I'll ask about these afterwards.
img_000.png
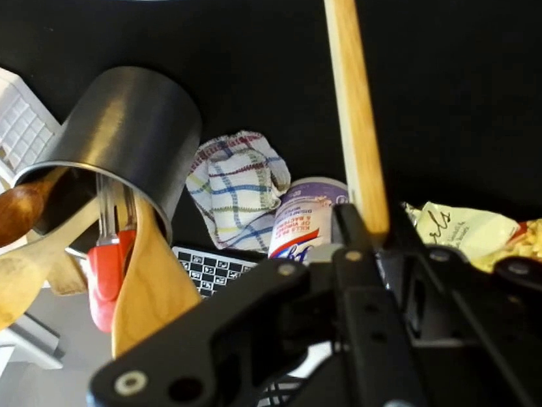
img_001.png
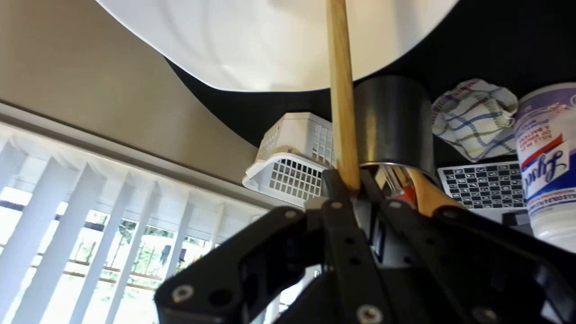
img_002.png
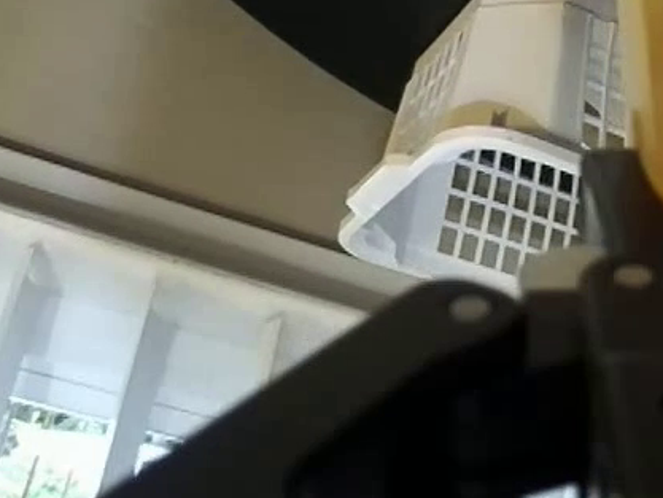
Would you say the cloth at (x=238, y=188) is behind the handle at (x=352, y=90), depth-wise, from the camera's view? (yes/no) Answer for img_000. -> Yes.
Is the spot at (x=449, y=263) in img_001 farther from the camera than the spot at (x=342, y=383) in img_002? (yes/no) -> No.
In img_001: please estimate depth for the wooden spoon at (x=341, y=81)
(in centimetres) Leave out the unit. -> 16.5
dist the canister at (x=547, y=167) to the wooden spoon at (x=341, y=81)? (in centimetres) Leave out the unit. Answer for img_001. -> 39.7
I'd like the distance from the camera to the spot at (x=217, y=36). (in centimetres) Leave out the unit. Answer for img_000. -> 44.9
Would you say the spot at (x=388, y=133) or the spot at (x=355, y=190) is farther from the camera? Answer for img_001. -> spot at (x=388, y=133)
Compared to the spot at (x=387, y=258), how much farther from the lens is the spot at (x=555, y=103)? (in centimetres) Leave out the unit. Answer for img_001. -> 31.5
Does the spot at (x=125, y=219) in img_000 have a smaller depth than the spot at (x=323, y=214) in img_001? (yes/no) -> No.
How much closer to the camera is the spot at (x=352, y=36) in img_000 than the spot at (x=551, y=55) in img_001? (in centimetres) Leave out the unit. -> 23.8
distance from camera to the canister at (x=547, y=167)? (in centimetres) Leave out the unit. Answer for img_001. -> 42.0
